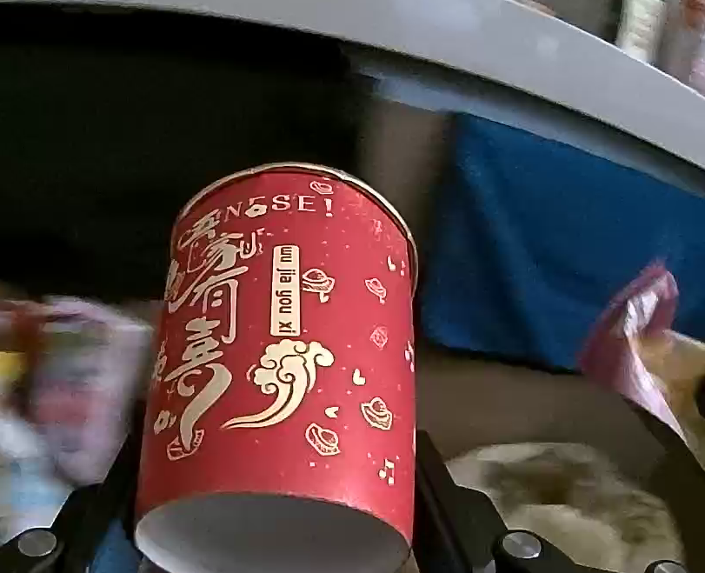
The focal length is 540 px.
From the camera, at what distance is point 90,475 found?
0.940 feet

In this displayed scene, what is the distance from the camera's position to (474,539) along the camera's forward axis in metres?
0.08

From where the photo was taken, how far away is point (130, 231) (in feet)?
0.96

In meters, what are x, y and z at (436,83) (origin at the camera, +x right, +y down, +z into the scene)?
(0.055, -0.124, 0.312)

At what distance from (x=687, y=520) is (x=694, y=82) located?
1.819ft

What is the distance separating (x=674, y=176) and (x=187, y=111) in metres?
0.37

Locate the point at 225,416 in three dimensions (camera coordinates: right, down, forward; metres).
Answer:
(-0.019, 0.020, 0.077)

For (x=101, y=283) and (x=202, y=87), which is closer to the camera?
(x=202, y=87)

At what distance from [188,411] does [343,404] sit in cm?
2.4

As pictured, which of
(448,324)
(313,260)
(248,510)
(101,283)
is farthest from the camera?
(448,324)

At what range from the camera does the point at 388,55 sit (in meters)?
0.30

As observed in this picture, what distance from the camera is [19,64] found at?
245mm

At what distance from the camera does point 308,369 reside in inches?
3.30

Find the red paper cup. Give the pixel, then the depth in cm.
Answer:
(285, 373), 8.2 cm

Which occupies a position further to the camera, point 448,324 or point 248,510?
point 448,324

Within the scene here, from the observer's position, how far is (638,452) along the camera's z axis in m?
0.52

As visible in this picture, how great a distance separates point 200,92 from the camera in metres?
0.28

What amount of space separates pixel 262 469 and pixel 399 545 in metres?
0.03
